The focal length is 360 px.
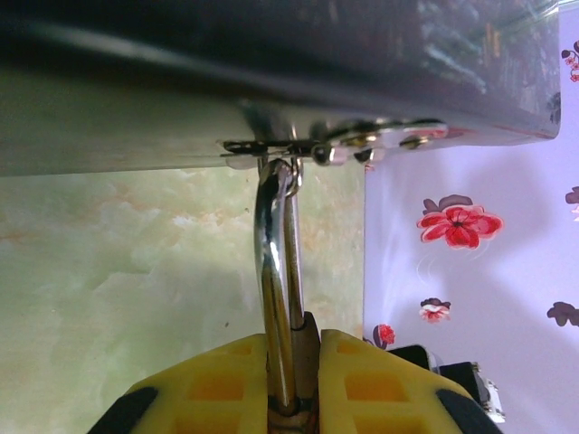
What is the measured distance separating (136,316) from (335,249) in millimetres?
281

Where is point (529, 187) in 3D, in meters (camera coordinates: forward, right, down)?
(0.530, 0.362, -0.044)

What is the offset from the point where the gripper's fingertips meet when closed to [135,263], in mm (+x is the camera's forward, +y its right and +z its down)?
(51, -65, -10)

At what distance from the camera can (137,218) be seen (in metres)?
0.149

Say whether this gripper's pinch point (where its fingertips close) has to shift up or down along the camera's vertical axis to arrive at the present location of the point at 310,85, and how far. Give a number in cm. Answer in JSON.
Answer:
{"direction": "up", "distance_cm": 4.6}

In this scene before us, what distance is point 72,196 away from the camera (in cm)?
12.3

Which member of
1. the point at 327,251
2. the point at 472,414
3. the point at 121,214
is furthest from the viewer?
the point at 327,251

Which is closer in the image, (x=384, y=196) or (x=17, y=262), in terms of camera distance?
(x=17, y=262)

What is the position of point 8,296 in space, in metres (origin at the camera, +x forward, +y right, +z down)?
(0.103, -0.082, 0.023)

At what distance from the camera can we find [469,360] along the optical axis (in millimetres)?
507

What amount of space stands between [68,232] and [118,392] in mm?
65

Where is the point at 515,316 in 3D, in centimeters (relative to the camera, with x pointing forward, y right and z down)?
(49.8, 31.9, 14.0)

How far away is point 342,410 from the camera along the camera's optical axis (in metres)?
0.057

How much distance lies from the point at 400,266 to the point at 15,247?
1.784 feet

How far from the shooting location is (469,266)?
53.6 centimetres

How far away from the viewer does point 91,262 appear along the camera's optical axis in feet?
0.421

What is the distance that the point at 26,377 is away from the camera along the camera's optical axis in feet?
0.350

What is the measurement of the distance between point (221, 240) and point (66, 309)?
9.3cm

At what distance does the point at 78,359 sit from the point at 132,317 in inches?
0.99

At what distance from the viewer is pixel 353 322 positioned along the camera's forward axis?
1.510ft

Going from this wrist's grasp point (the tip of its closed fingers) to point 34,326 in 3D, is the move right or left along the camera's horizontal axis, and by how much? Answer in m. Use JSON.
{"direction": "left", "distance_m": 0.080}

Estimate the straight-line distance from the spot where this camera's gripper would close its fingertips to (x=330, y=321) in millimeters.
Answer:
294

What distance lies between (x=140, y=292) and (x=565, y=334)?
1.818 feet

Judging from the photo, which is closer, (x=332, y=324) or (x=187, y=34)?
(x=187, y=34)

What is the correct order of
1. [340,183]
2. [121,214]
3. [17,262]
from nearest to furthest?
[17,262], [121,214], [340,183]

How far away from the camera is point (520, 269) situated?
0.509 meters

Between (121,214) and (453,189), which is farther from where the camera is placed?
(453,189)
